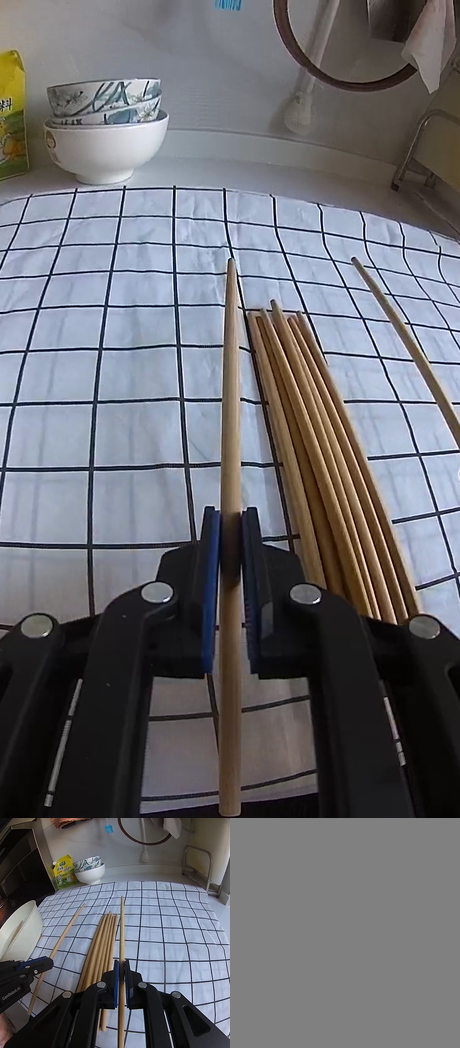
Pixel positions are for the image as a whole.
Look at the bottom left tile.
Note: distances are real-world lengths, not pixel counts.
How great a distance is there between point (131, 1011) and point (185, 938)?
16.7 centimetres

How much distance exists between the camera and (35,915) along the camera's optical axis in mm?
245

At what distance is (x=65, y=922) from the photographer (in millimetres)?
290

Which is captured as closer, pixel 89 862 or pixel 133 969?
pixel 133 969

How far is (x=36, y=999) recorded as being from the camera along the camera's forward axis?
0.147m

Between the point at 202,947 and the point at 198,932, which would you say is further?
the point at 198,932

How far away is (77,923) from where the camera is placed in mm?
272

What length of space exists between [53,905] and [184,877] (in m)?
0.591

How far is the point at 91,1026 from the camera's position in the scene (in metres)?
0.039

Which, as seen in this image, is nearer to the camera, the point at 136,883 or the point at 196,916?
the point at 196,916

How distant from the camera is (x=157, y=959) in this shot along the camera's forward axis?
0.169 metres

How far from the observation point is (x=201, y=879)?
1.033 ft

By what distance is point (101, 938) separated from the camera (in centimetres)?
21.4

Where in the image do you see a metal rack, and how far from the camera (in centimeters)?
(199,869), 26.4 centimeters

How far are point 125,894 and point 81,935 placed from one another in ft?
0.615

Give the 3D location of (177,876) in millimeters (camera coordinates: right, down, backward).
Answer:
(288, -273, -398)

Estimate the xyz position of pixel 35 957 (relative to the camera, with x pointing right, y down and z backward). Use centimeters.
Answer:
(-20.8, 6.0, -22.4)

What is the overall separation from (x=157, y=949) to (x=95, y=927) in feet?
0.464
